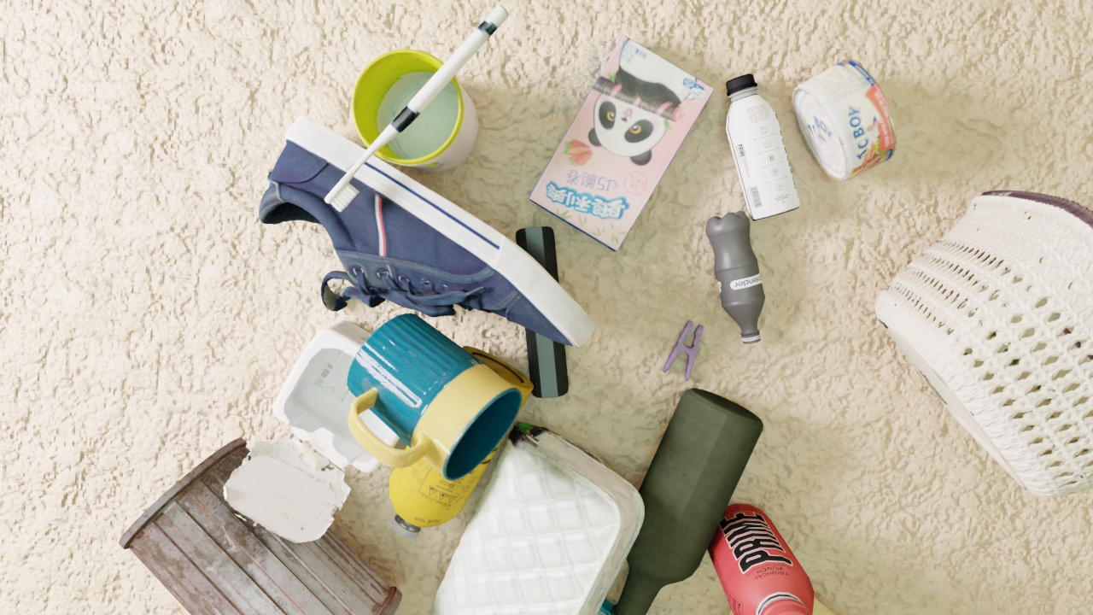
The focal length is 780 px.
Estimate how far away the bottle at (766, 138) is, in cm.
63.9
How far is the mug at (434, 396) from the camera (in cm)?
57.4
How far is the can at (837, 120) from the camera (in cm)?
61.3
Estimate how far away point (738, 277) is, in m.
0.635
